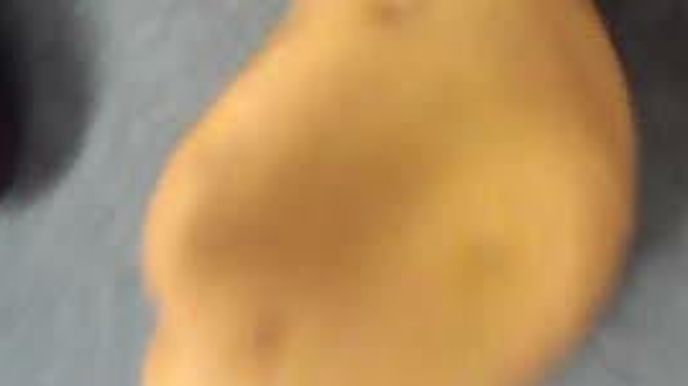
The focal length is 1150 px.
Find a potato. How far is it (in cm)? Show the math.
Location: (392, 223)
Endpoints: (216, 102), (557, 364)
Span in pixels = sqrt((557 - 216)**2 + (364 - 102)**2) = 430 px
True span ~ 6.0 cm
Distance = focal length * true span / span in pixels = 1150 * 6.0 / 430 = 16.0 cm
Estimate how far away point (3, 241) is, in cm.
22.6
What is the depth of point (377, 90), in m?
0.152
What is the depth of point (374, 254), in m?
0.148
